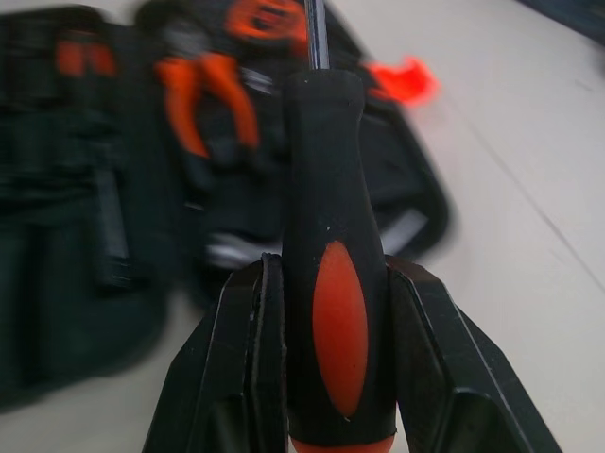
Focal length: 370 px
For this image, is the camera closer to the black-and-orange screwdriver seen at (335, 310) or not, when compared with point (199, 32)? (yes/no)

Yes

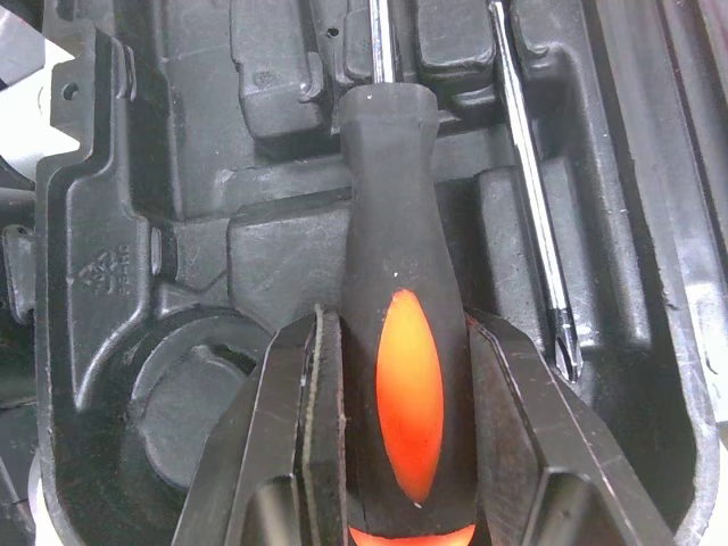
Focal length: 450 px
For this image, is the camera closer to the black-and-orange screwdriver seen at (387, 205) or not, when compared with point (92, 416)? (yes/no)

Yes

